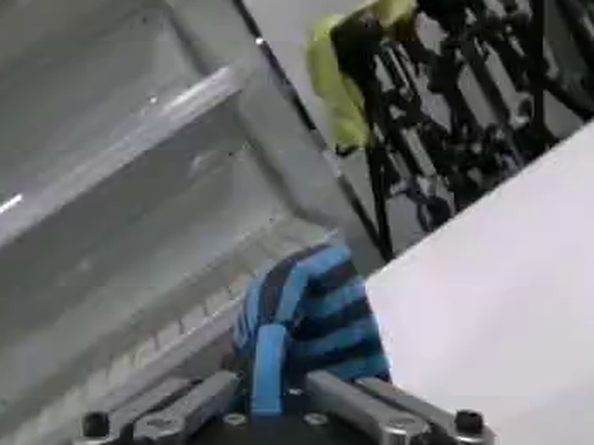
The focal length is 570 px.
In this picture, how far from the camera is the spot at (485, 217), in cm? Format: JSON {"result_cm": 61.8}
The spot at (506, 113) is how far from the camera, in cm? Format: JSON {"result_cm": 130.2}
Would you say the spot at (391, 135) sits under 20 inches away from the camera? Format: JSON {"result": false}
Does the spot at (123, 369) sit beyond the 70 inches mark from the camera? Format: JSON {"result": false}
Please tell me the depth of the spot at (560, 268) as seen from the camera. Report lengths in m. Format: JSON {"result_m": 0.451}
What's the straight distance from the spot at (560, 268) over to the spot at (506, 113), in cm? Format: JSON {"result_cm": 93.1}
